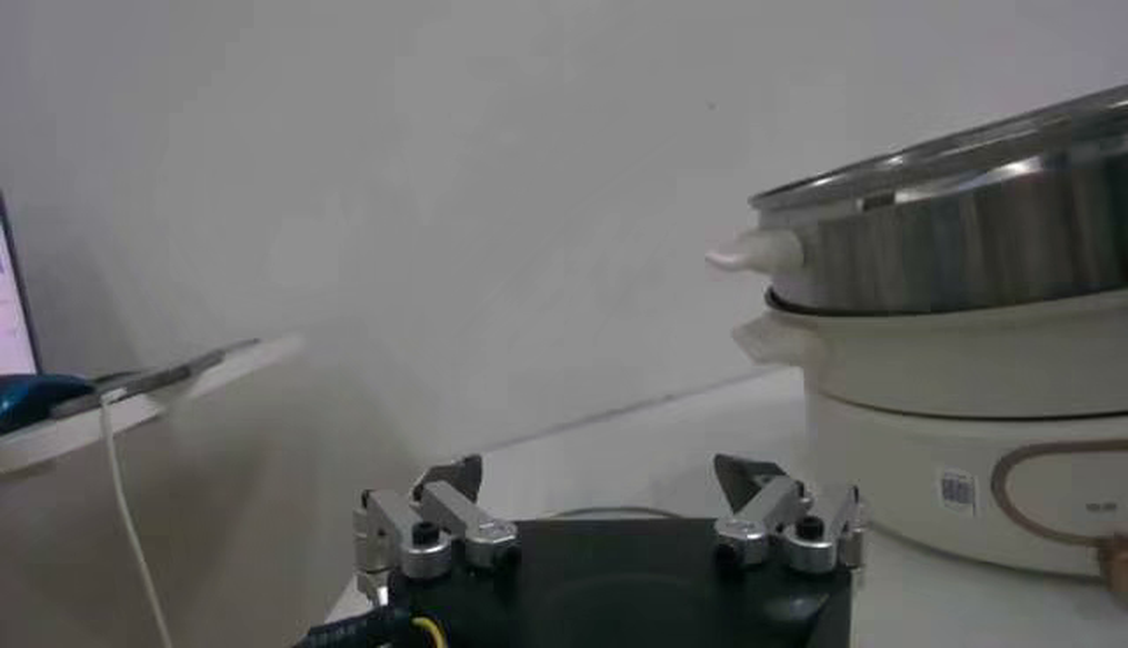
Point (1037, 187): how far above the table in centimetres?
about 19 cm

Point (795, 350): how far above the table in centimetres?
about 13 cm

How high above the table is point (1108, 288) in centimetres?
about 15 cm

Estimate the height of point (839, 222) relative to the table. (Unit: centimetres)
about 20 cm

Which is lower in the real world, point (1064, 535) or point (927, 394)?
point (1064, 535)

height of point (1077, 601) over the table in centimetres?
about 0 cm

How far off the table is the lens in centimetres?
about 23 cm

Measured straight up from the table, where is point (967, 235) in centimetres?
about 18 cm

